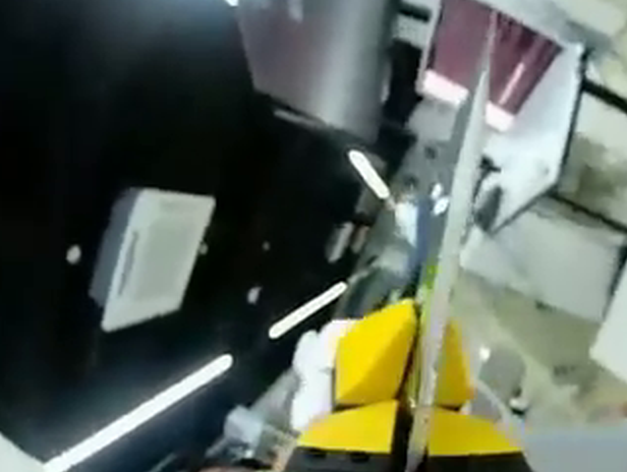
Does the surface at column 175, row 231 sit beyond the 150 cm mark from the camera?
Yes.
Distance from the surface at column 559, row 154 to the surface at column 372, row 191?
About 493 cm.
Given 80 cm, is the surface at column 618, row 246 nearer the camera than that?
No.
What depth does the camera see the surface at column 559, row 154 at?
About 46 cm.
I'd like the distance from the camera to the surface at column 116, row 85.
About 211 cm.
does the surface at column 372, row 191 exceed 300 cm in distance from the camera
Yes.
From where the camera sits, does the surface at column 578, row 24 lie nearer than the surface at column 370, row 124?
No.
